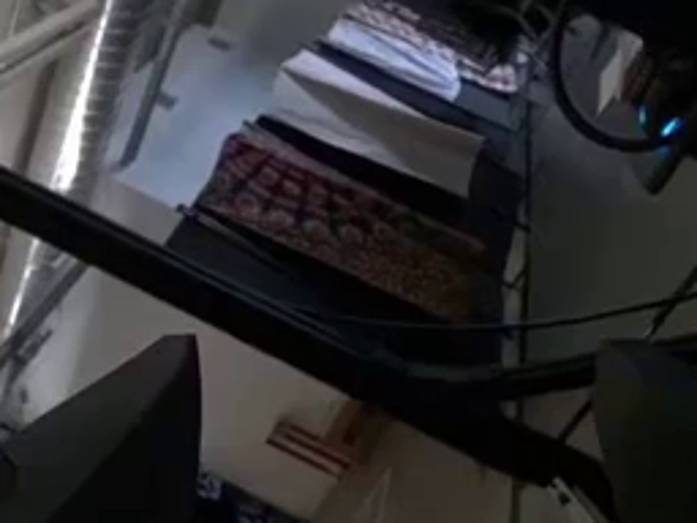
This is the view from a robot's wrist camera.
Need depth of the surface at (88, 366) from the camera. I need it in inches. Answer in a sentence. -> The z-distance from the camera to the surface at (88, 366) is 219.3 inches.
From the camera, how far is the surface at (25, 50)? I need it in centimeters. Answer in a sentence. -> The surface at (25, 50) has a depth from the camera of 415.6 centimeters.
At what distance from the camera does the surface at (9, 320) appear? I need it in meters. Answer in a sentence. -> Seen from the camera, the surface at (9, 320) lies at a depth of 5.478 meters.
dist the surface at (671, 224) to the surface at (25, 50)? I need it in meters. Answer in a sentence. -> The direct distance between the surface at (671, 224) and the surface at (25, 50) works out to 2.990 meters.
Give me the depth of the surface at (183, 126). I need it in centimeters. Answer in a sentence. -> From the viewpoint of this photo, the surface at (183, 126) is 566.7 centimeters away.
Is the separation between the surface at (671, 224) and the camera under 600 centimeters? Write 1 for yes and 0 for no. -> 1
